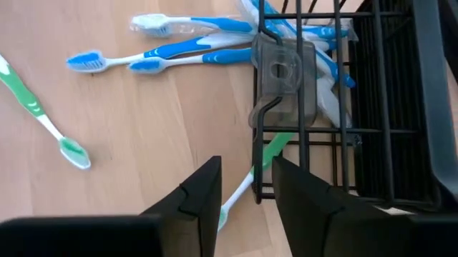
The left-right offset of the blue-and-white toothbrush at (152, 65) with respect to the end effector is 8 cm left.
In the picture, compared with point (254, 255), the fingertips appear higher.
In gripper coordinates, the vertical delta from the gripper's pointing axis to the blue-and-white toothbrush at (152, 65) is 3 cm up.
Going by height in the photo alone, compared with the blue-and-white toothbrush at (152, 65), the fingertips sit lower.
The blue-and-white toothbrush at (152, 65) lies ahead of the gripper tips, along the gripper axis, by 11 cm.
